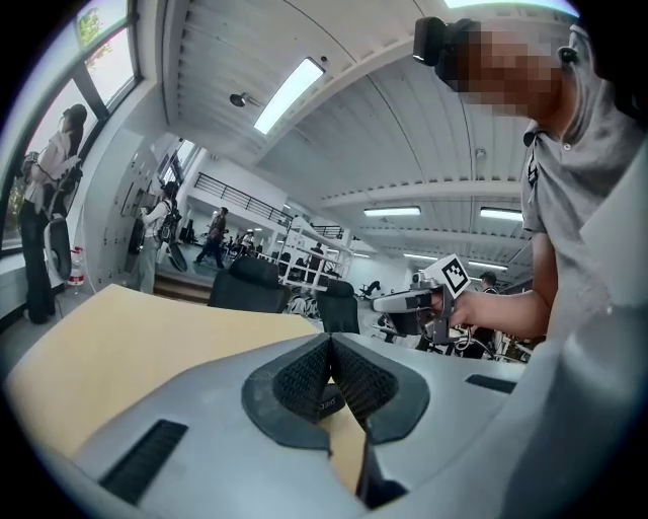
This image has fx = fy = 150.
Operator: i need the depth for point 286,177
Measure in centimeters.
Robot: Close to 316.7 centimeters.
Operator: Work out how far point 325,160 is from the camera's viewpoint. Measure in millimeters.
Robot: Point 325,160 sits about 2348 millimeters away.
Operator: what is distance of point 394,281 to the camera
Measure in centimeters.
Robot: Approximately 450.7 centimeters.
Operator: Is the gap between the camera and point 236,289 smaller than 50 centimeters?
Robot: no
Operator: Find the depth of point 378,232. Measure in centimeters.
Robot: 428.7 centimeters or so.
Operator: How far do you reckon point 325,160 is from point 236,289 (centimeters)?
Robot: About 242.8 centimeters apart.
